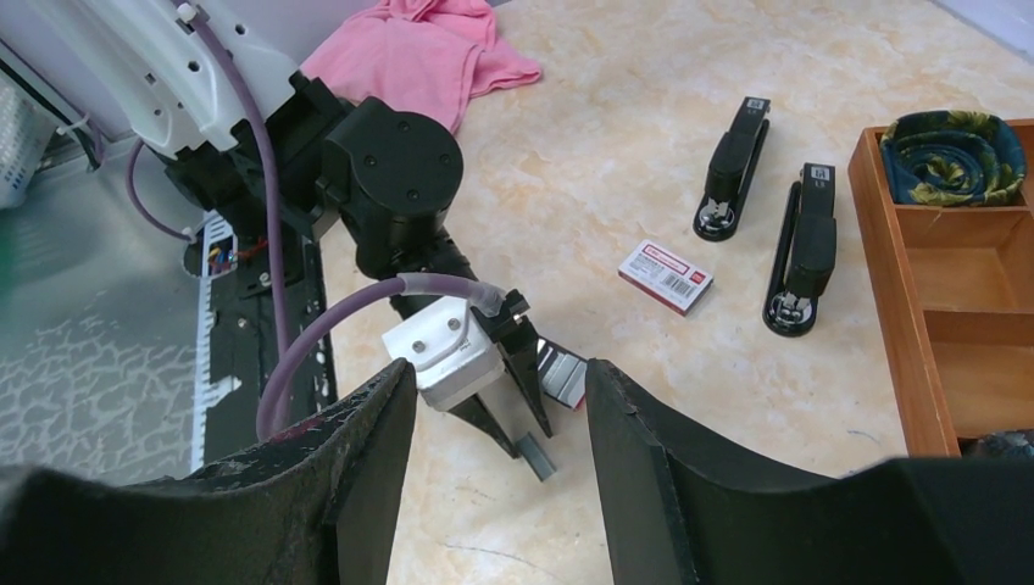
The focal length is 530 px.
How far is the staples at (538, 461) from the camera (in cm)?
39.2
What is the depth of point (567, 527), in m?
0.362
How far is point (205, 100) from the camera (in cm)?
29.6
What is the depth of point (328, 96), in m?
0.327
